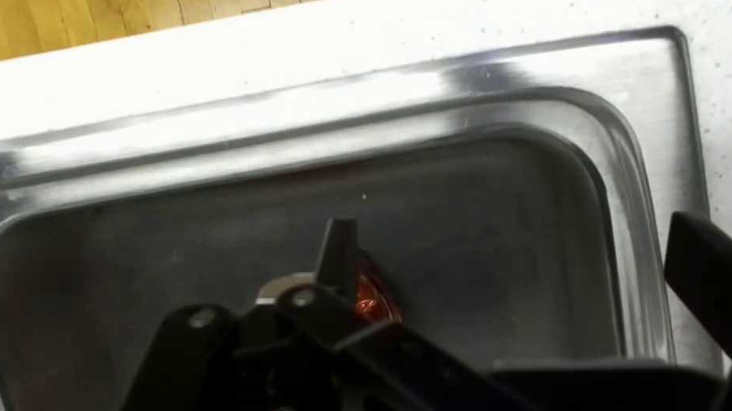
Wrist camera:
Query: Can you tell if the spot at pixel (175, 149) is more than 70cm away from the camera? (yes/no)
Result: no
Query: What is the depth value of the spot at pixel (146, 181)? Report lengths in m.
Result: 0.312m
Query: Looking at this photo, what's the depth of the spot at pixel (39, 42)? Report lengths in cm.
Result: 119.6cm
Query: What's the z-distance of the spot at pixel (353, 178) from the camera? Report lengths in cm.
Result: 42.6cm
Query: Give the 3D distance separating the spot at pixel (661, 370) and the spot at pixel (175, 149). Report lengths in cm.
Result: 25.7cm
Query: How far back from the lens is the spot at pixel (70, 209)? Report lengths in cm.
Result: 32.1cm
